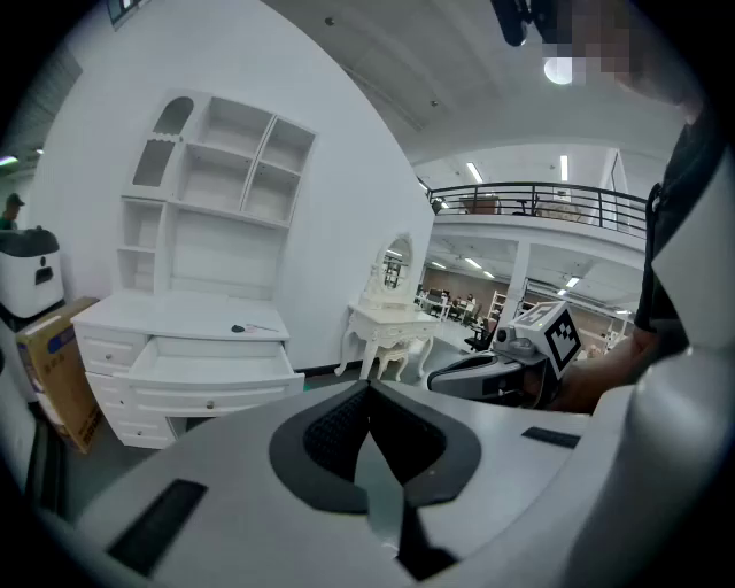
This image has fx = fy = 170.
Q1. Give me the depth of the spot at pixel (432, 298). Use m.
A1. 5.64

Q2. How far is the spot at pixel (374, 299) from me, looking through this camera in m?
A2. 1.68

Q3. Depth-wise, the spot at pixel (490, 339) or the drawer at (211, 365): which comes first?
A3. drawer at (211, 365)

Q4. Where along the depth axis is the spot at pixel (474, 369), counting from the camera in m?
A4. 0.17

